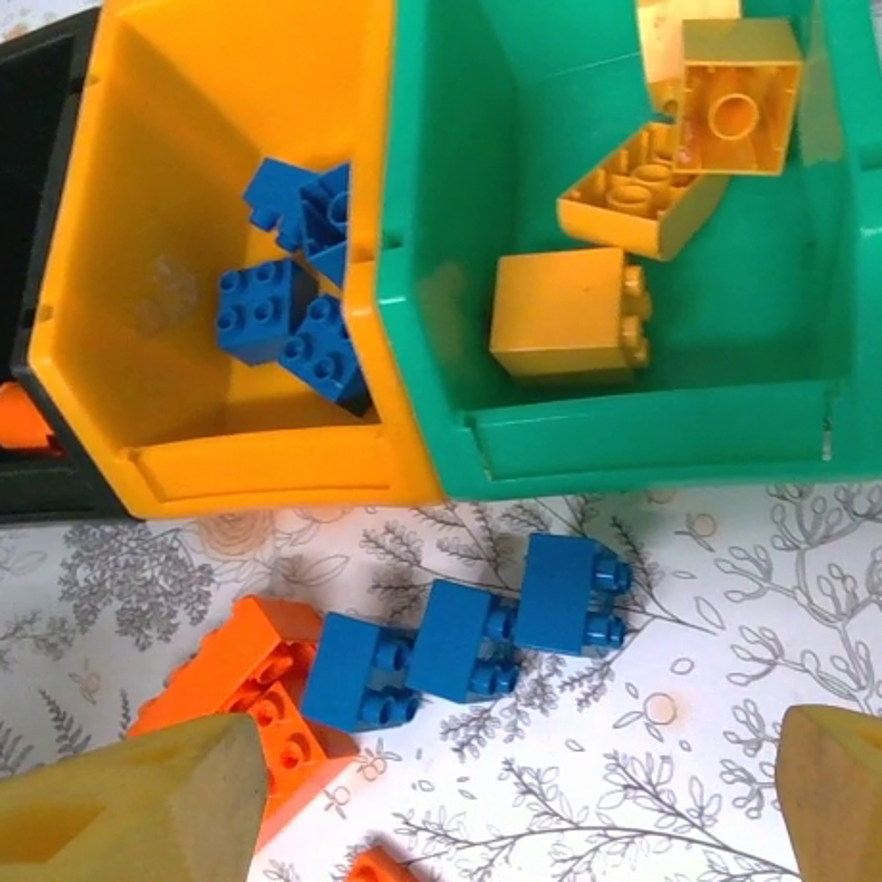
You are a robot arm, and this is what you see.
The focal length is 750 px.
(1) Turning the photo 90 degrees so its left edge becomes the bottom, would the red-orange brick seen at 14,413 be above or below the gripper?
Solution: below
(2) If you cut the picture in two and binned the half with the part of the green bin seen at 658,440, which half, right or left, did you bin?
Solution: right
